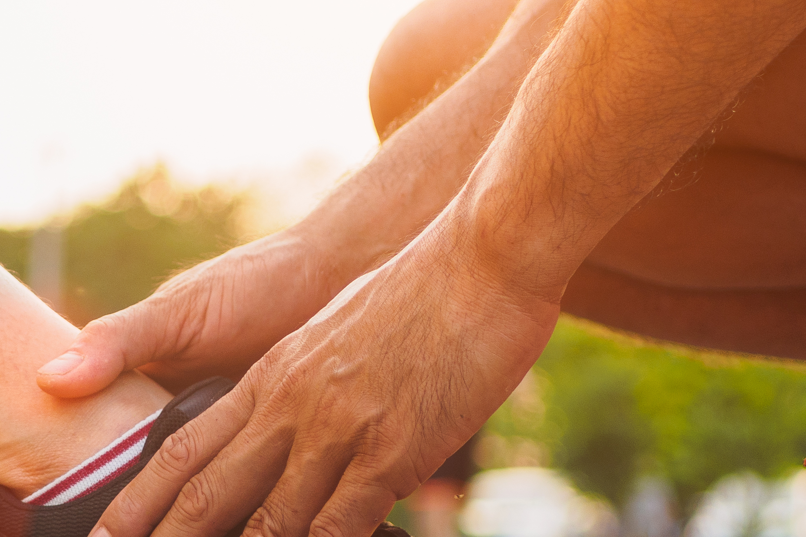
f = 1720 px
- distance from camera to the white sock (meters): 0.716
